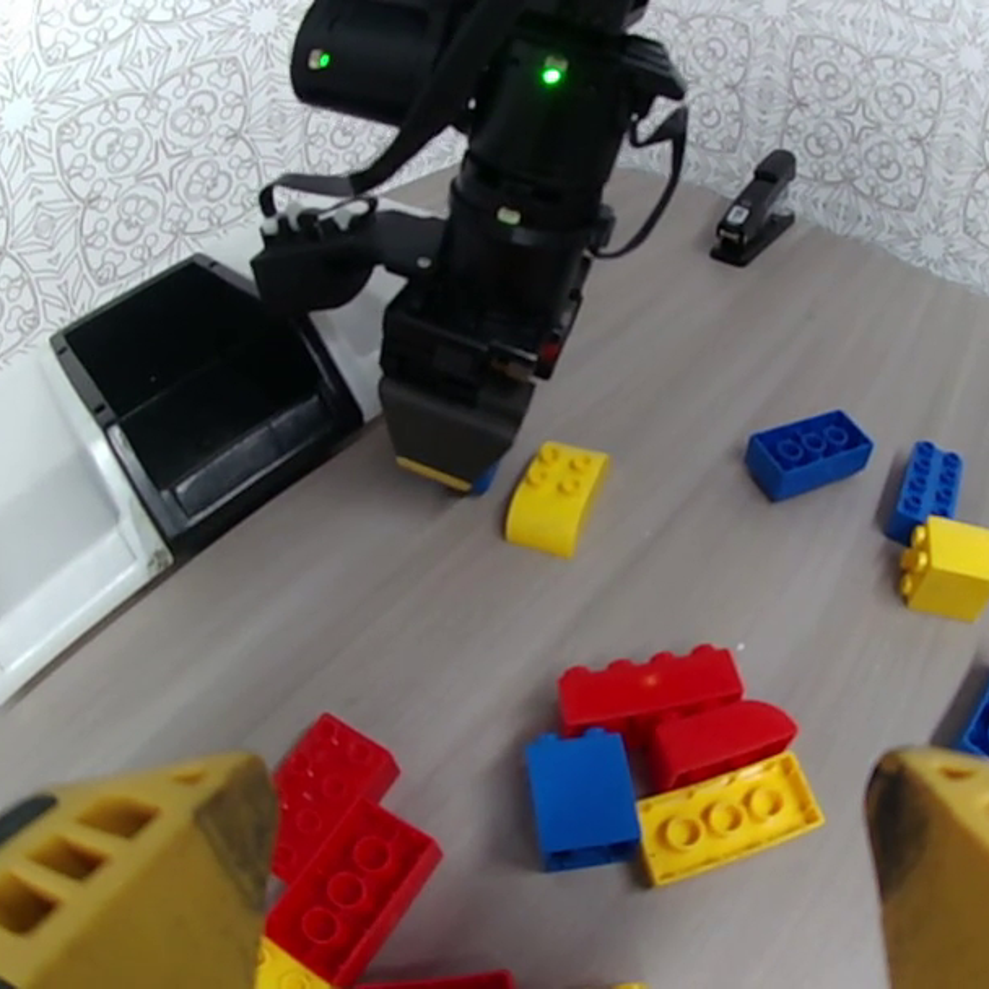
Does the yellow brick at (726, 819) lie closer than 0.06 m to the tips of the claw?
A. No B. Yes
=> A
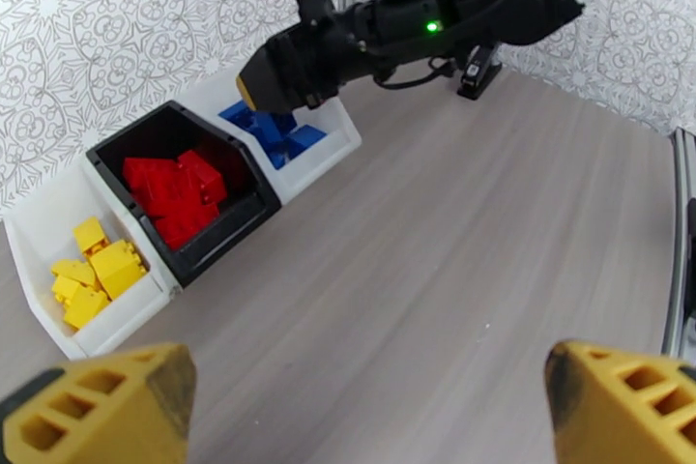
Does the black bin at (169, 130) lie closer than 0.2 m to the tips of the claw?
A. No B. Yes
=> A
